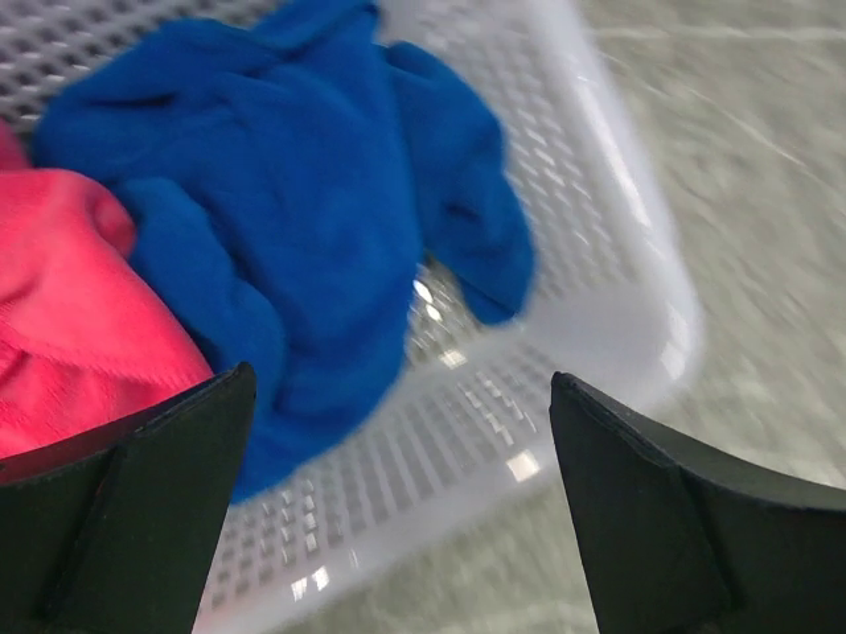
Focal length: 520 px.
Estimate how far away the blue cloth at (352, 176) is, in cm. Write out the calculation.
Physical size ≈ 16.3 cm
Edge pixels: (157, 291), (480, 102)
Size in pixels = √((480 − 157)² + (291 − 102)²) = 374 px
Depth = focal length × physical size ÷ size in pixels = 520 × 16.3 ÷ 374 = 22.7 cm
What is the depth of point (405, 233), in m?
0.239
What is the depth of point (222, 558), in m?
0.224
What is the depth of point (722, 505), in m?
0.064
